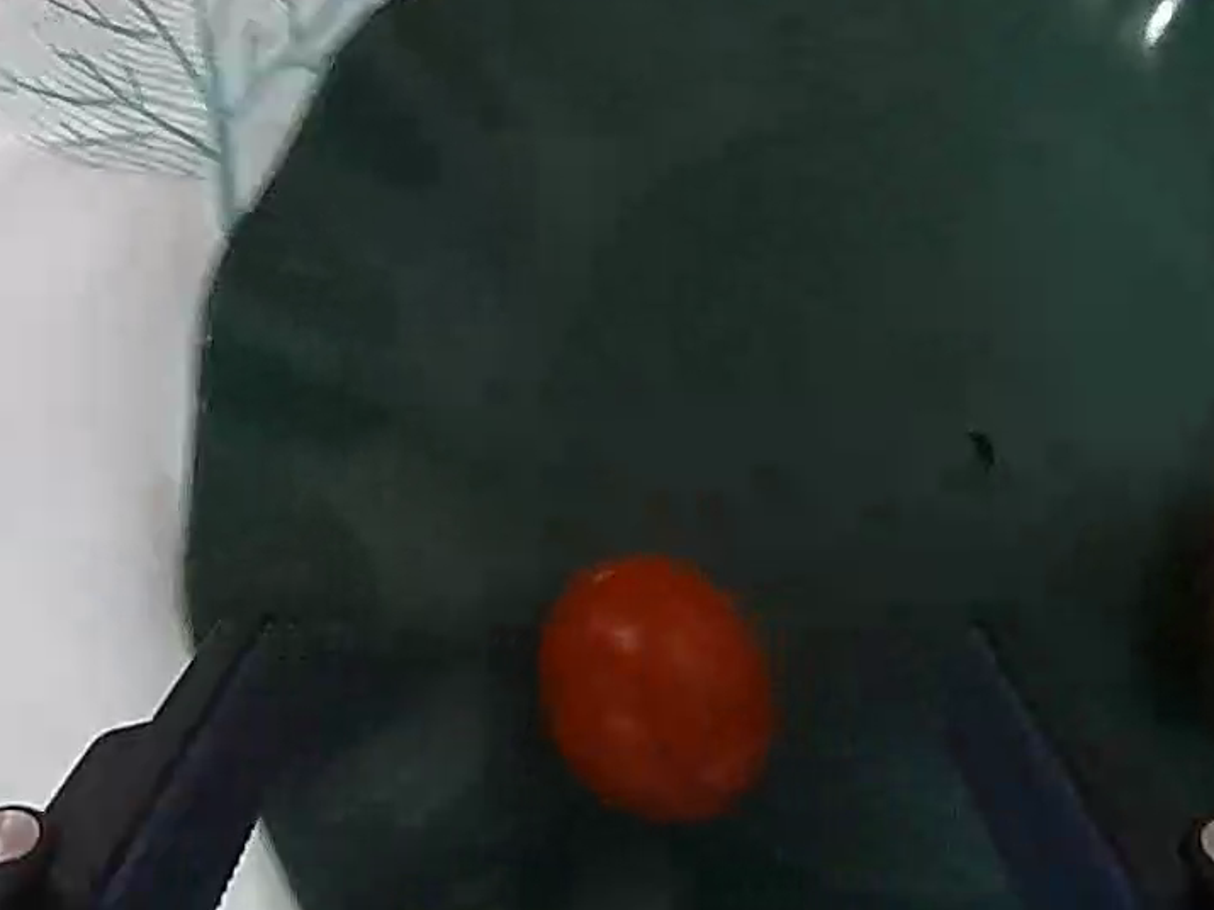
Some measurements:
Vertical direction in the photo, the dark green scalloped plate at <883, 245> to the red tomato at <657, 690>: down.
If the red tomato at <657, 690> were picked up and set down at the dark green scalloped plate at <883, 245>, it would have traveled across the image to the right.
